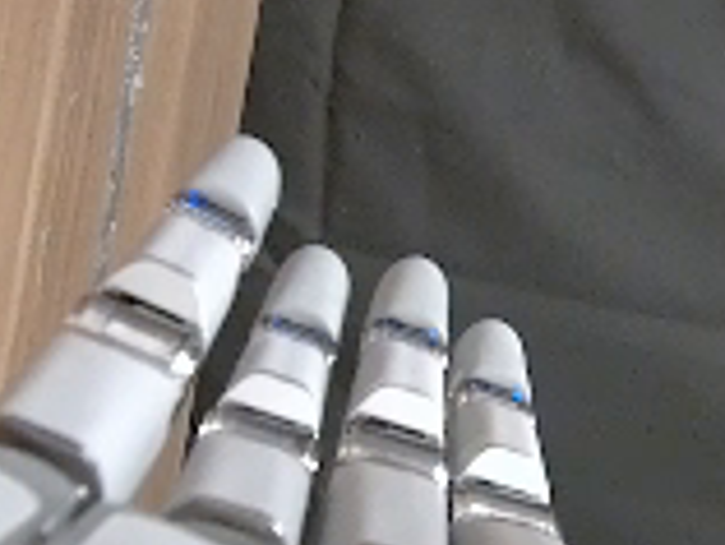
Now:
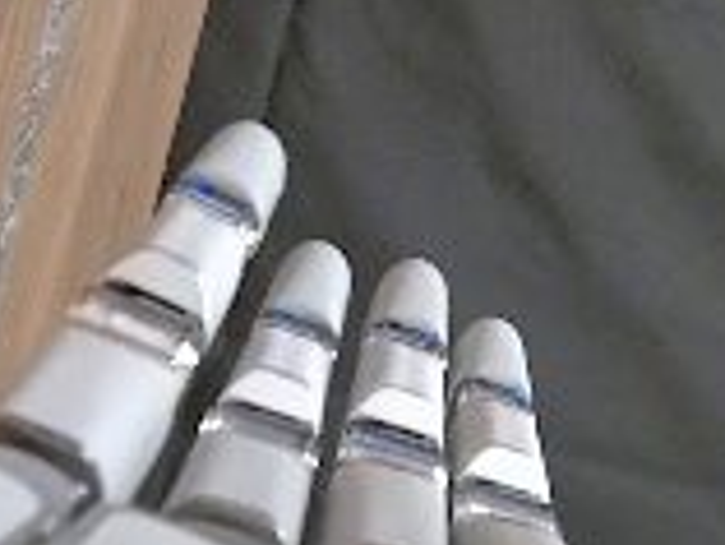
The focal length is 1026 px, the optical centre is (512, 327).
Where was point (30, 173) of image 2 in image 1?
[146, 34]
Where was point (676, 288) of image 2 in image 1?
out of view
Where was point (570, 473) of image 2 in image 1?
[659, 341]
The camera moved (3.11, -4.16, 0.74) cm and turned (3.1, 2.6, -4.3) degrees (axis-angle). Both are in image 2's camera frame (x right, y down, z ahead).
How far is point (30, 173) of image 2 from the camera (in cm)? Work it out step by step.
Same point in image 1: (146, 34)
Lens distortion: small, but non-square pixels can throw off triangulation
Depth ~ 39.8 cm
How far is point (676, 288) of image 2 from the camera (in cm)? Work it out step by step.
Same point in image 1: out of view, so can't triangulate
Depth ~ 72.3 cm
